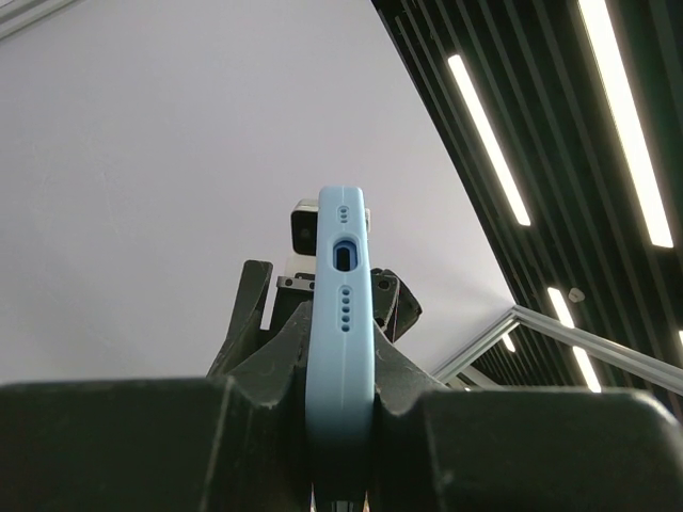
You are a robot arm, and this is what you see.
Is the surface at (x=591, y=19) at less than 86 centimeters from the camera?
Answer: No.
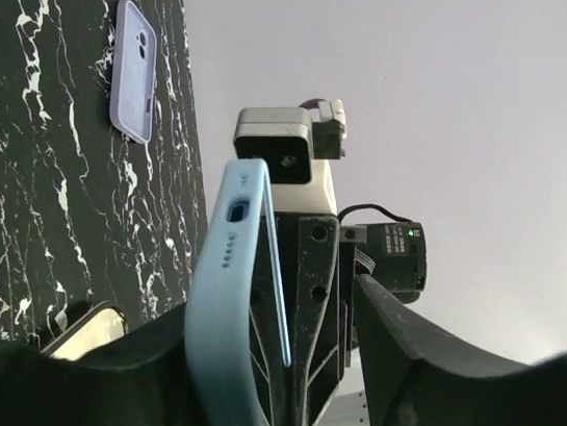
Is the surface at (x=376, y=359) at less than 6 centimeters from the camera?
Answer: No.
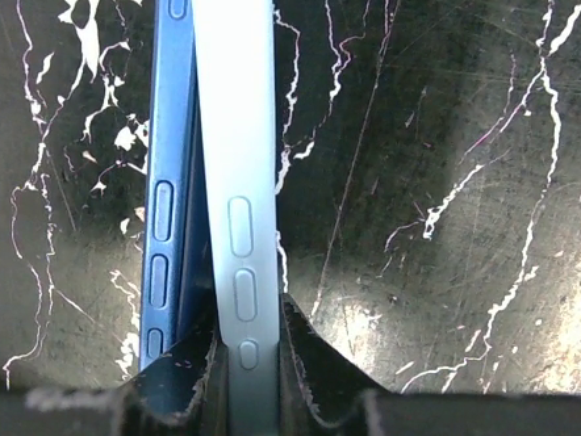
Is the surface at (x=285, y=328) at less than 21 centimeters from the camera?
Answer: Yes.
